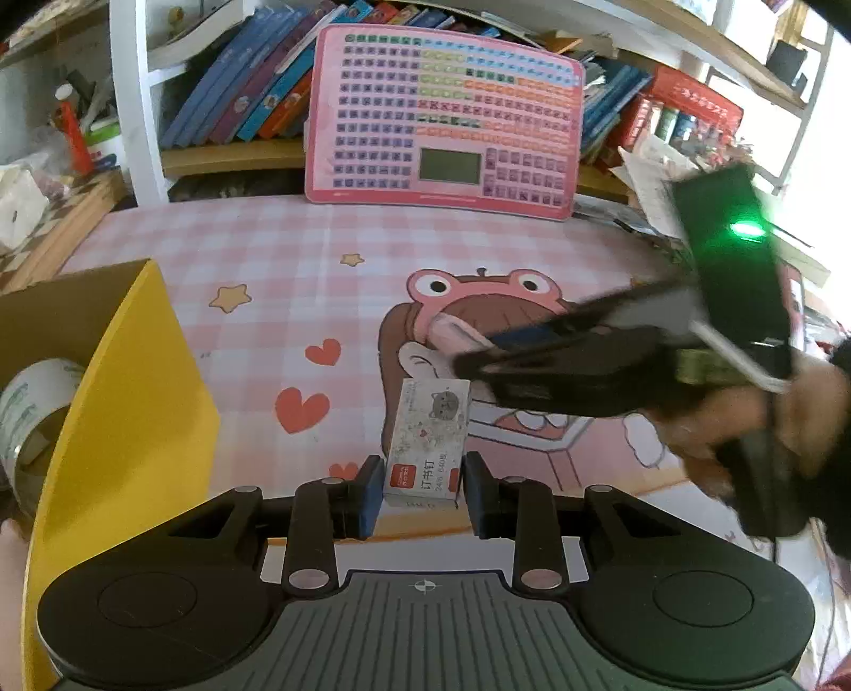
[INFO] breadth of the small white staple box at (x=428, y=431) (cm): 3
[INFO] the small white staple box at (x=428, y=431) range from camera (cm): 15
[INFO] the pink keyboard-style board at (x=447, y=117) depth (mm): 374
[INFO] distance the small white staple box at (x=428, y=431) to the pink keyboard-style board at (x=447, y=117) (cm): 37
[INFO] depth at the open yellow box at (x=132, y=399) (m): 0.12
